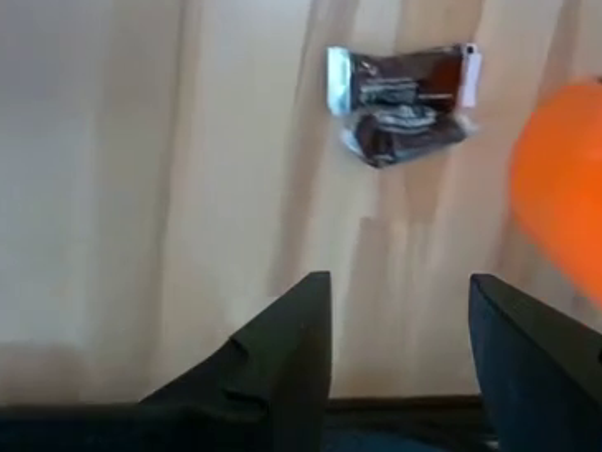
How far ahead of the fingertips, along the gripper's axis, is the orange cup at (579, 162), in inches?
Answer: 5.2in or so.
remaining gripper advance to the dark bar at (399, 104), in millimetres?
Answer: Around 163mm forward.
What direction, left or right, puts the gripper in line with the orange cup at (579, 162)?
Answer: I'm going with right.
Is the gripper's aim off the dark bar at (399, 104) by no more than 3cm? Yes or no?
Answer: yes
